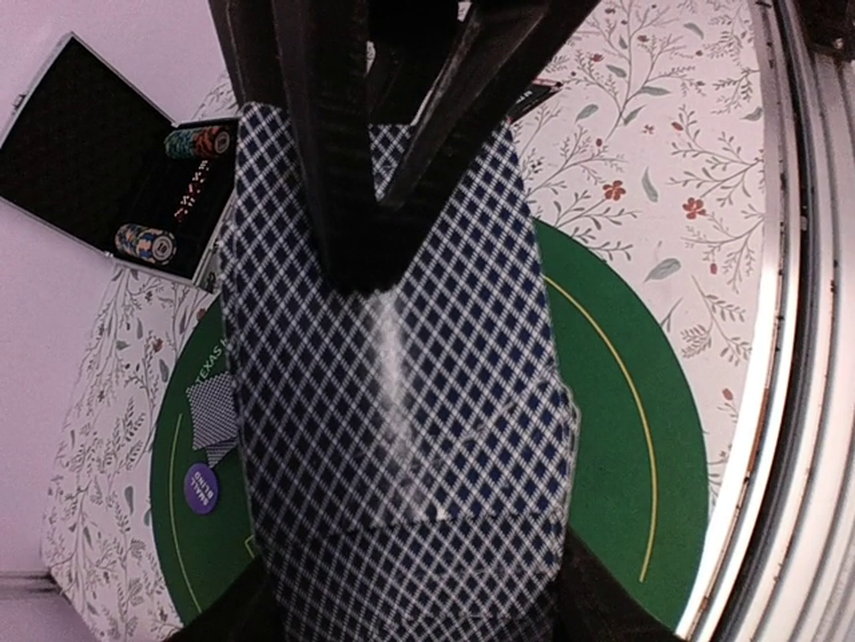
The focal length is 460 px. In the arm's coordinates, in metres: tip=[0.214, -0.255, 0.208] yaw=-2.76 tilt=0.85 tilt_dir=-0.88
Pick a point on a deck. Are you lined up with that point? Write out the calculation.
Deck: at (401, 443)
Going straight down, the gripper lands at: (425, 545)
Gap right in the image ~ 0.004 m
Gap up in the image ~ 0.022 m
Image right, in the arm's axes = (cos(yaw), sin(yaw)) = (cos(-2.76), sin(-2.76)) = (-0.928, -0.372)
Image up, in the arm's axes = (-sin(yaw), cos(yaw)) = (0.372, -0.928)
Move = gap right * image right + gap up * image up = 0.004 * (-0.928, -0.372) + 0.022 * (0.372, -0.928) = (0.004, -0.022) m
New position = tip + move = (0.214, -0.255) + (0.004, -0.022) = (0.218, -0.277) m
Length of the move = sqrt(0.004**2 + (-0.022)**2) = 0.022 m
Lined up (within 0.02 m)? 0.022 >= 0.02, so no
